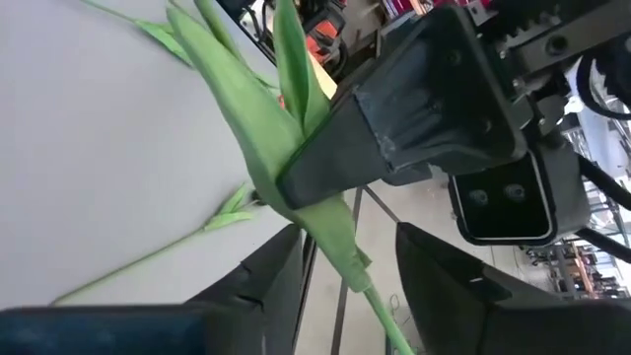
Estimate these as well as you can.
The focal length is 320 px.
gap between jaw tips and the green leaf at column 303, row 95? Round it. 5 centimeters.
